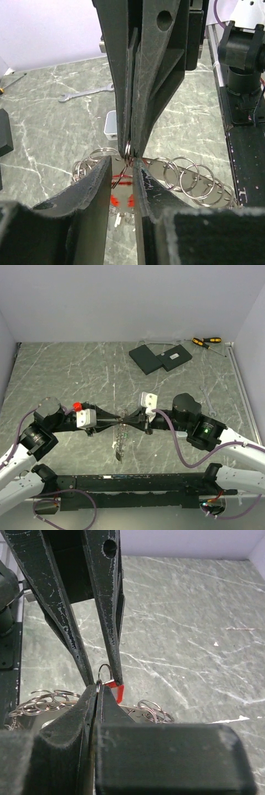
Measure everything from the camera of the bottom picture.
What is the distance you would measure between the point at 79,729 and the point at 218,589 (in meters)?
0.708

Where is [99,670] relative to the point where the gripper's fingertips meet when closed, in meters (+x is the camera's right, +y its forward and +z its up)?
(-0.046, 0.316, 0.002)

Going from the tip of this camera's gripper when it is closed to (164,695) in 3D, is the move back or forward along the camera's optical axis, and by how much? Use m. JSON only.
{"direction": "forward", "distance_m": 0.329}

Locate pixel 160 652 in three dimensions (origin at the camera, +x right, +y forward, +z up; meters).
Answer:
(0.059, 0.531, 0.022)

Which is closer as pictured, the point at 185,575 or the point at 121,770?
the point at 121,770

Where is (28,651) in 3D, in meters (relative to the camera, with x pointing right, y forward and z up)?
(-0.207, 0.457, 0.021)

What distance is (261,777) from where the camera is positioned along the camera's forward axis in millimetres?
436

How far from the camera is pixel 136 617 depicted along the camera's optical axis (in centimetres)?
57.1

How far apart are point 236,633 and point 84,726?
60.8 cm

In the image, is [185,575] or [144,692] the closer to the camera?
[144,692]

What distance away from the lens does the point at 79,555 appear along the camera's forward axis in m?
0.152

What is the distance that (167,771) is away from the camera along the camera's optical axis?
30 mm

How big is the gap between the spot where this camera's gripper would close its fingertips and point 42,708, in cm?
27.4

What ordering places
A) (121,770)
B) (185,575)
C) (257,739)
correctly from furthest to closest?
(185,575) > (257,739) > (121,770)

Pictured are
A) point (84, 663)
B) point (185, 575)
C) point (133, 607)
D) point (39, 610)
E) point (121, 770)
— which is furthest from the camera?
point (185, 575)

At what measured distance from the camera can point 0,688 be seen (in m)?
0.403

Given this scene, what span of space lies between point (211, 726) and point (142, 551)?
0.774 metres

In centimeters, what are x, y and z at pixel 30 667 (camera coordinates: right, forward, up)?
(-19.5, 44.0, -1.0)

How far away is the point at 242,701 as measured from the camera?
20.18 inches

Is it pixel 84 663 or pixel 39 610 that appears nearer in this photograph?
pixel 84 663

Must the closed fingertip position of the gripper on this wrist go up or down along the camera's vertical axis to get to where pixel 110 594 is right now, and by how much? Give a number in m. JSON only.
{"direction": "up", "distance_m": 0.057}

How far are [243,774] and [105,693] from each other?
10.0cm

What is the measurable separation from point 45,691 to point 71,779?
396mm

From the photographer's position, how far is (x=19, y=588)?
434 mm

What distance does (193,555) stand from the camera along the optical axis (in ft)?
2.596

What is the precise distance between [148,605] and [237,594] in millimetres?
279

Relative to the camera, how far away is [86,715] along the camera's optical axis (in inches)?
3.65
